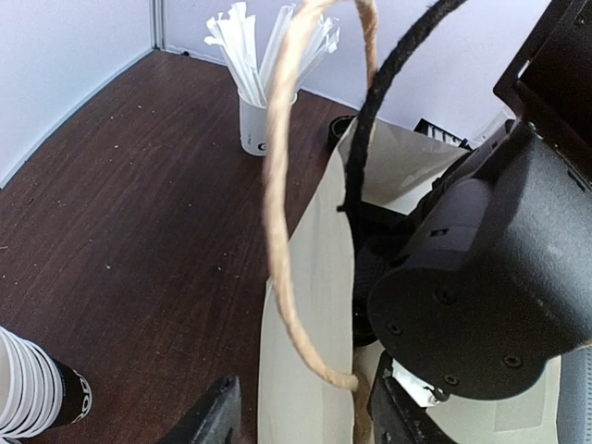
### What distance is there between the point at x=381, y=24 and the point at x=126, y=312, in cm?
66.4 centimeters

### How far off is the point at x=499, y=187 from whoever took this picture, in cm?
7.2 centimeters

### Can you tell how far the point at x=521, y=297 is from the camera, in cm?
5.3 centimeters

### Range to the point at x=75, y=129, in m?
0.453 meters

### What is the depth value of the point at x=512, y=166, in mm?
74 millimeters

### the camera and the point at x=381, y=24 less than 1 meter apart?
yes

